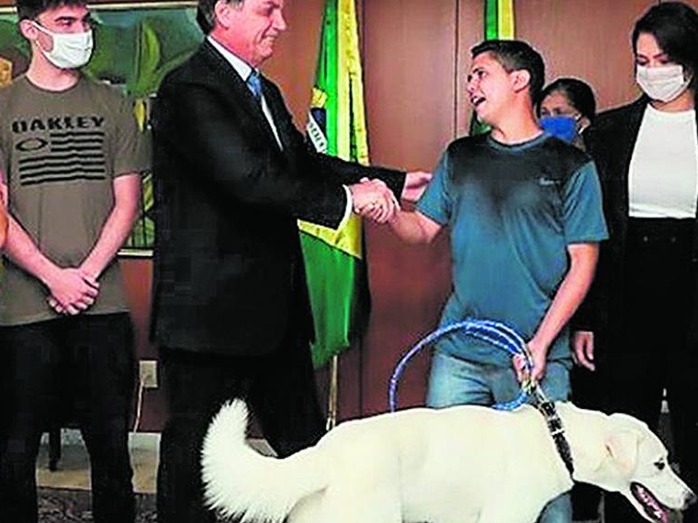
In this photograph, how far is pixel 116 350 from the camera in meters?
2.56

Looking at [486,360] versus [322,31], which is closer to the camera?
[486,360]

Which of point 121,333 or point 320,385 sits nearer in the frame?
point 121,333

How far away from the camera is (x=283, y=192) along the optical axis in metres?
1.98

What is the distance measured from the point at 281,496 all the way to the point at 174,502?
1.41 feet

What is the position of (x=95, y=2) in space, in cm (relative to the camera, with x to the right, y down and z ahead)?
(-100, -102, 425)

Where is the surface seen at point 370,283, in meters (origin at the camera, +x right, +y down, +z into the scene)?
(0.08, 0.09, 4.17)

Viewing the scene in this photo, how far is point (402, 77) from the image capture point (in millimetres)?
4091

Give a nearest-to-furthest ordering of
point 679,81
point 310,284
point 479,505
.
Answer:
point 479,505, point 679,81, point 310,284

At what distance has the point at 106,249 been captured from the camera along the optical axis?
256 centimetres

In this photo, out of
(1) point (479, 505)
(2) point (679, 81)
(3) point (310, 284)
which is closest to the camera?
(1) point (479, 505)

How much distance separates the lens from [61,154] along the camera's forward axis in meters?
2.53

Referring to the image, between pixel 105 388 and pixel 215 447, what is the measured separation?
0.82m

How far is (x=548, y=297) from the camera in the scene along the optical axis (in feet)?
7.18

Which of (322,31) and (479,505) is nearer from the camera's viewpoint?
(479,505)

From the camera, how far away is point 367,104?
13.5 feet

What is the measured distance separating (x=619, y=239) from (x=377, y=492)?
886 mm

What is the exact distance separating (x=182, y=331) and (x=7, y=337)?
61cm

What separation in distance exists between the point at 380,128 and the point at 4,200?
192 centimetres

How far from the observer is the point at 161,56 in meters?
4.18

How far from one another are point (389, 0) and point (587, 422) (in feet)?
8.16

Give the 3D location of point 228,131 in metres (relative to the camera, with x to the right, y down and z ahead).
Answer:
(-0.22, -0.24, 2.00)

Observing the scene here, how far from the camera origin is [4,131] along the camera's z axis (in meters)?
2.51
